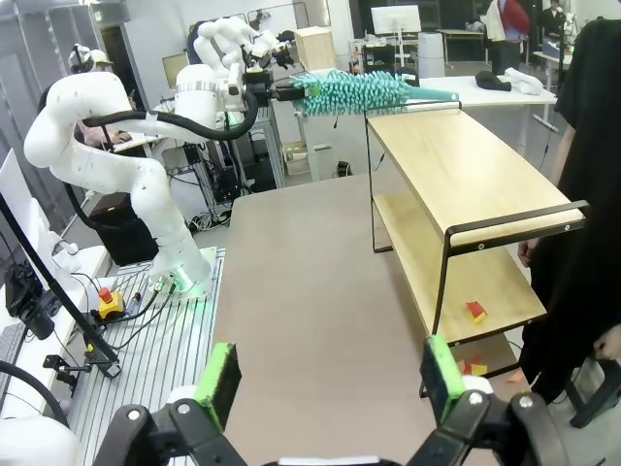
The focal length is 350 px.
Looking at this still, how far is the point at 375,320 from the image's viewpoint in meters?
0.69

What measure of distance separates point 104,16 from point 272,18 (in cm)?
281.1

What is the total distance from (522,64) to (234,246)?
4999 mm

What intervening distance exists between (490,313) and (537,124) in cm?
404.3

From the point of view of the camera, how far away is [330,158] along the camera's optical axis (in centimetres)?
314.0

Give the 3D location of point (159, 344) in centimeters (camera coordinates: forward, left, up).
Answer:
(90.7, 42.5, -29.3)

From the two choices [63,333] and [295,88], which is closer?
[295,88]

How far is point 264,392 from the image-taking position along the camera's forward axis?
608mm

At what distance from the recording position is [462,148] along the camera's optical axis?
0.50 metres

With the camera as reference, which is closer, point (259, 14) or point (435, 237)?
point (435, 237)

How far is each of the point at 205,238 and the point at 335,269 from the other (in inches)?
74.41

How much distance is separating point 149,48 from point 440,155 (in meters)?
5.82

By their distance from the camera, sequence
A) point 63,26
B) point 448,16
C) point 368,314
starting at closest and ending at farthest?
point 368,314, point 63,26, point 448,16

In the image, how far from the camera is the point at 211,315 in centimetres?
96.8

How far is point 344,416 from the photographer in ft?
1.79

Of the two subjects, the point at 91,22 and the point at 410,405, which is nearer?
the point at 410,405

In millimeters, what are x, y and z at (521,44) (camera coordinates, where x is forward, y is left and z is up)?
(3328, -2685, 2484)

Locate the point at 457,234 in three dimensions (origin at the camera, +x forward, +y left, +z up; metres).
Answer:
(0.339, -0.154, 0.007)

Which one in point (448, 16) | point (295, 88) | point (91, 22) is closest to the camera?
point (295, 88)

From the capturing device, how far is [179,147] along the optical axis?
2.42 m

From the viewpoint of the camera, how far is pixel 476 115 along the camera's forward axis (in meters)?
3.58

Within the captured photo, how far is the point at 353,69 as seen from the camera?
16.127 feet

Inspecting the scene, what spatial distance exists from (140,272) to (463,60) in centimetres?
597.9
